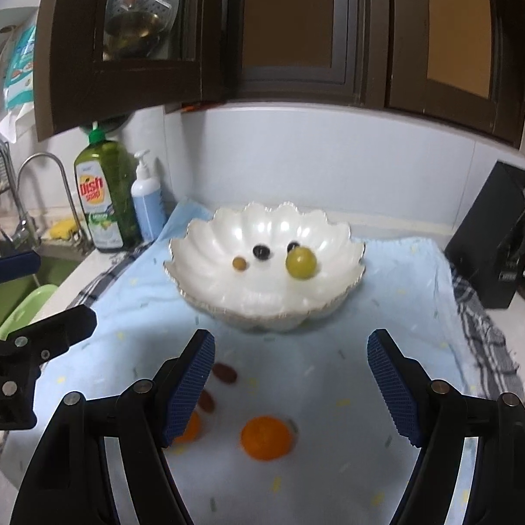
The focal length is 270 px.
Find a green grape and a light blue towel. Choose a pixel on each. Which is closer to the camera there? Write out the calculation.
Green grape: at (300, 264), depth ≈ 39.4 cm
Light blue towel: at (135, 308), depth ≈ 34.6 cm
Depths: 34.6 < 39.4
Closer to the camera: light blue towel
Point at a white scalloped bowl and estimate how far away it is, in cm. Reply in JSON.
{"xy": [209, 282], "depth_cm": 39.7}
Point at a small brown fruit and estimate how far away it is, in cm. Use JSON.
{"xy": [239, 263], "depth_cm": 41.7}
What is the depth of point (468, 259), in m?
0.404
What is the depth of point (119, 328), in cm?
31.0
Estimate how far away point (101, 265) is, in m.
0.435
